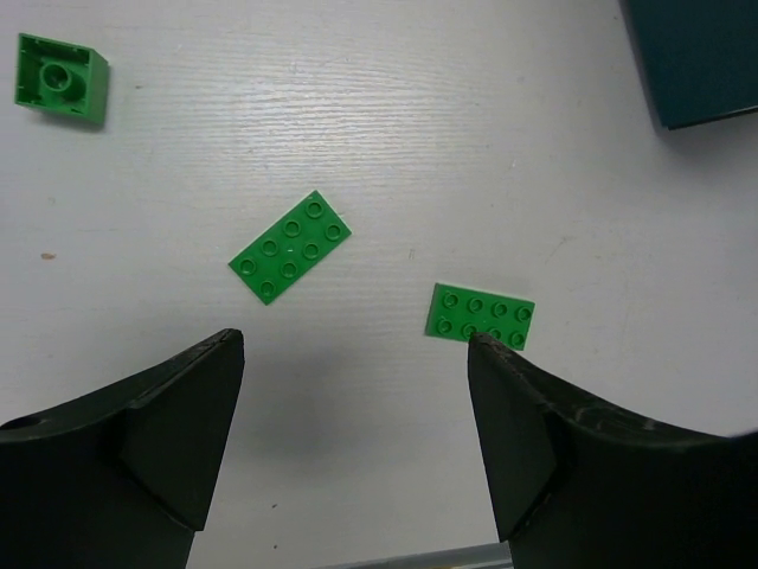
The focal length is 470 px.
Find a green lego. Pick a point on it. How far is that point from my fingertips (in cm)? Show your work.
Where the fingertips would meet: at (353, 341), depth ≈ 14.9 cm
Green lego: at (62, 77), depth ≈ 22.3 cm
Ahead = object depth − fingertip depth = 22.3 − 14.9 = 7.4 cm
Right of the fingertips ≈ -14.4 cm
Down from the fingertips ≈ -11.9 cm
Straight-line distance = √(ahead² + right² + down²) = √(7.4² + (-14.4)² + (-11.9)²) = 20.1 cm
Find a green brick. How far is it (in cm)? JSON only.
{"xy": [462, 313], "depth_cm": 28.5}
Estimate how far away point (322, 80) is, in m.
0.26
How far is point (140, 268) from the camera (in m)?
0.26
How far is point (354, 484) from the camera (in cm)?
29.5
